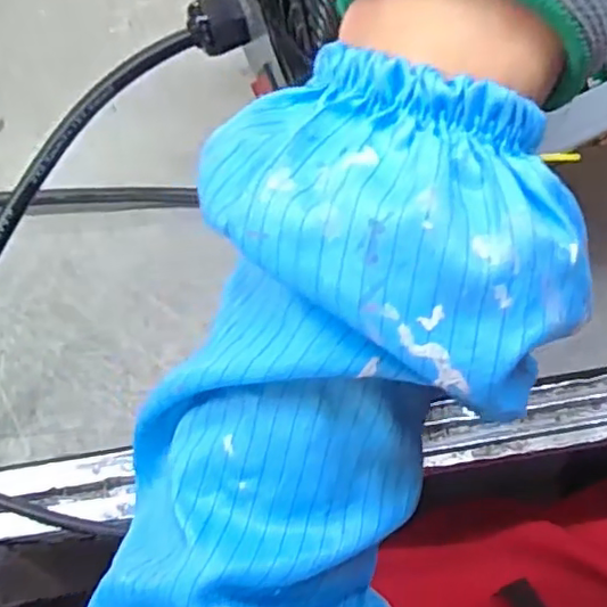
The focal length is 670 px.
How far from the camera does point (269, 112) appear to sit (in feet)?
0.615

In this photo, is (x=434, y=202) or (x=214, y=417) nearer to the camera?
(x=434, y=202)

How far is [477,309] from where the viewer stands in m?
0.149

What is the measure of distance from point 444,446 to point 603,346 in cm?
12.0

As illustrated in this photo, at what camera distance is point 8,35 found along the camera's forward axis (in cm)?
50.7

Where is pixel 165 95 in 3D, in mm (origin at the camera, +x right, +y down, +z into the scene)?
(-92, -138, 527)

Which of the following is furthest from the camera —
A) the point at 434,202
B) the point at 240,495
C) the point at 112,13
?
the point at 112,13

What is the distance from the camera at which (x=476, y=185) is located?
0.520 ft

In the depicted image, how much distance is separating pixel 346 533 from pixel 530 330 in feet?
0.264

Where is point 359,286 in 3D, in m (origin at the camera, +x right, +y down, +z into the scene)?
(0.014, -0.002, 0.154)

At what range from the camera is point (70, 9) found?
51.6 centimetres

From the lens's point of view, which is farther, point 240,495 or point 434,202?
point 240,495

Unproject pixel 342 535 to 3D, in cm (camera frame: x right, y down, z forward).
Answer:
(1.2, 6.8, 18.5)

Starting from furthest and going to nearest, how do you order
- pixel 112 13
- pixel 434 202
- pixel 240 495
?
1. pixel 112 13
2. pixel 240 495
3. pixel 434 202

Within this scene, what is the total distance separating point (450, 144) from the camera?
0.528 ft

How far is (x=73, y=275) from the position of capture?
0.453m

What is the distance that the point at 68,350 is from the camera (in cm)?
44.0

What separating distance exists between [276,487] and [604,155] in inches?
14.64

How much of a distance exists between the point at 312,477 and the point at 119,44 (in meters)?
0.412

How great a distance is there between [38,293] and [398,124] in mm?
345

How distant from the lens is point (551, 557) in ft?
1.713

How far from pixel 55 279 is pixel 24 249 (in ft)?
0.101

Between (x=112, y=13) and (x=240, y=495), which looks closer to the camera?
(x=240, y=495)
